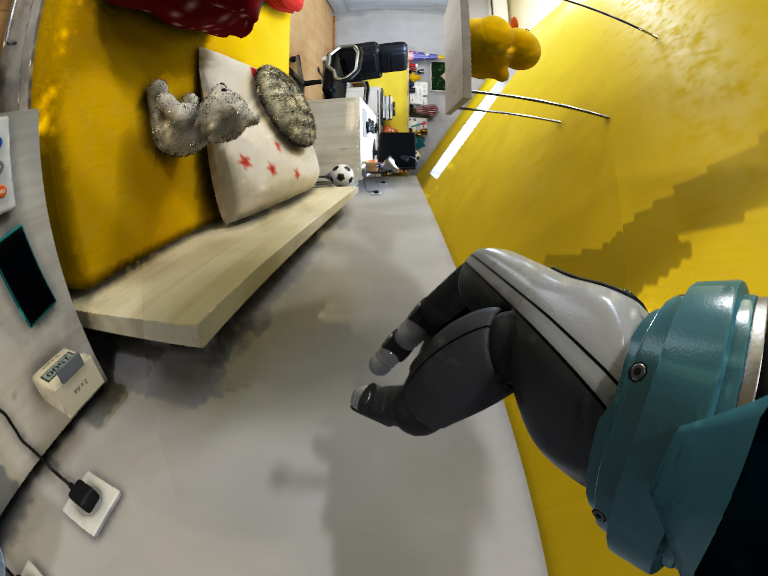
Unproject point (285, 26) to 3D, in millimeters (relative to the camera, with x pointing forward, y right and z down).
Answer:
(1216, -548, -1455)

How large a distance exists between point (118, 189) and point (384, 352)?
75.3 centimetres

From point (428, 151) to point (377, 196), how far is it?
2.48 meters

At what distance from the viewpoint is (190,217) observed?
0.81 m

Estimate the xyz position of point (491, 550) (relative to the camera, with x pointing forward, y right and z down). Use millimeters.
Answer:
(227, 113, 276)

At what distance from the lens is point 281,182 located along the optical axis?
1.04m

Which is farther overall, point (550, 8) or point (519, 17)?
point (519, 17)

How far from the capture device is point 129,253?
569 mm

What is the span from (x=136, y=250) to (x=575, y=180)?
3.440ft

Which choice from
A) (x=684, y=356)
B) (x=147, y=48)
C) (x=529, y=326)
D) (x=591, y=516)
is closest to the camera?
(x=684, y=356)

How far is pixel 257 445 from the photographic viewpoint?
1.179 ft

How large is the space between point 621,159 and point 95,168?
3.536 ft

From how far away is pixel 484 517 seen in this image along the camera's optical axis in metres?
0.27

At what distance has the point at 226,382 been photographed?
1.544ft

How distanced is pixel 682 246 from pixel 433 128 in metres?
4.56

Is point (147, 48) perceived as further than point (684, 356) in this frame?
Yes

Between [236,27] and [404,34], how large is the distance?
13.920 feet

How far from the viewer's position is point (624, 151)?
0.43m

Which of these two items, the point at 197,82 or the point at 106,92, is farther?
the point at 197,82

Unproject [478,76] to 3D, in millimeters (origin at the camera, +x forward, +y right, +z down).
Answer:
(696, 265, -594)

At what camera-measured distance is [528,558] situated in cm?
20.9

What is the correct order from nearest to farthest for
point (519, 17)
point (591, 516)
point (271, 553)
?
1. point (591, 516)
2. point (271, 553)
3. point (519, 17)

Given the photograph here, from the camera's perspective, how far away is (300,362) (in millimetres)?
532
